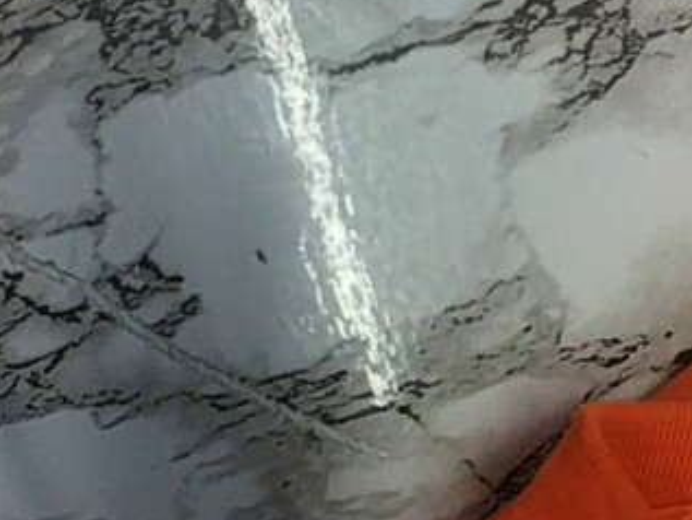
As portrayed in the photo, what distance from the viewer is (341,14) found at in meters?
0.100

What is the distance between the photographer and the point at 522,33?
0.103 m

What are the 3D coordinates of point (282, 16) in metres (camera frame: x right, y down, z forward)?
(-0.009, -0.034, 0.099)

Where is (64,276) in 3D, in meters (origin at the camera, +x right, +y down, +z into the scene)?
(-0.039, 0.002, 0.097)

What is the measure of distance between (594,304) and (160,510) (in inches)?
2.82

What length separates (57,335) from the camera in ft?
0.321

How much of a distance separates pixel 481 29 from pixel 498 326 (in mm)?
44

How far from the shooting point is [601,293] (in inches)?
4.24

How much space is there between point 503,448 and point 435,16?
0.213 ft

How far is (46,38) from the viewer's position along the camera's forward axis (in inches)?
3.73

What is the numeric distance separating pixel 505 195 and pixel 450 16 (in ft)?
0.090

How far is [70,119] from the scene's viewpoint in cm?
9.6

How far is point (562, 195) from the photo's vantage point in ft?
0.347

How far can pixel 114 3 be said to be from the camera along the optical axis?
96 millimetres

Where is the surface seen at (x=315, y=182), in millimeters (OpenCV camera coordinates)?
(-4, -11, 101)

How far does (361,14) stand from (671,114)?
5.2 centimetres

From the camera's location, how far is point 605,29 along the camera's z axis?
4.13 inches
